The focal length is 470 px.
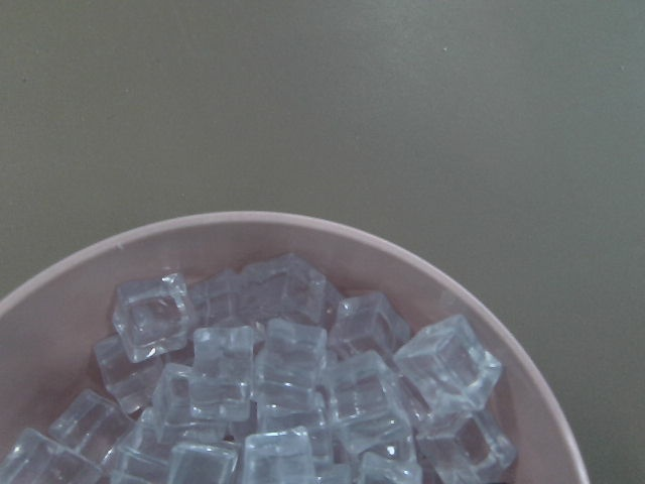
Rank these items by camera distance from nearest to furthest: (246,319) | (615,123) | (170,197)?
(246,319) → (170,197) → (615,123)

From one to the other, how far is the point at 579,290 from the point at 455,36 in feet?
0.538

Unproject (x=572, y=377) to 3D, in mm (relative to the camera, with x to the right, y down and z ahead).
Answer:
(131, 70, 246)

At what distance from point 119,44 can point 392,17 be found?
6.15 inches

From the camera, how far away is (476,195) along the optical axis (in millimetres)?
261

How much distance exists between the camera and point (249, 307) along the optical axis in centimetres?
17.0

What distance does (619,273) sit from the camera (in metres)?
0.262

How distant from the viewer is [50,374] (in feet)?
0.525

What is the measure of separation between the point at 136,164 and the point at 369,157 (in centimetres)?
12.3

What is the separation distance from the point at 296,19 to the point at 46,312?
210mm

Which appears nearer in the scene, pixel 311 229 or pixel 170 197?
pixel 311 229

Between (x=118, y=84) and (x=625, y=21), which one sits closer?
(x=118, y=84)

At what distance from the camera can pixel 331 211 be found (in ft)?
0.818

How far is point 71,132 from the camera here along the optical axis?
242 millimetres

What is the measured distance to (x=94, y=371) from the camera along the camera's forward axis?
174mm

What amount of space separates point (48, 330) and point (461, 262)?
0.192 meters

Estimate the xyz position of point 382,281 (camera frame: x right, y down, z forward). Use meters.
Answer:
(0.021, 0.013, 0.168)

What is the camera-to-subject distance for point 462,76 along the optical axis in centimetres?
27.6

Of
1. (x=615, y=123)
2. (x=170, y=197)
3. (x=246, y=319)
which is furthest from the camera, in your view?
(x=615, y=123)

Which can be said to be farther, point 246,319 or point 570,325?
point 570,325

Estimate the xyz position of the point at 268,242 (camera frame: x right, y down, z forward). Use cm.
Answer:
(-1.9, -0.1, 16.0)

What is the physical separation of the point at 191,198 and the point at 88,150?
5.8cm

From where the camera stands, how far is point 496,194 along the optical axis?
0.263 metres
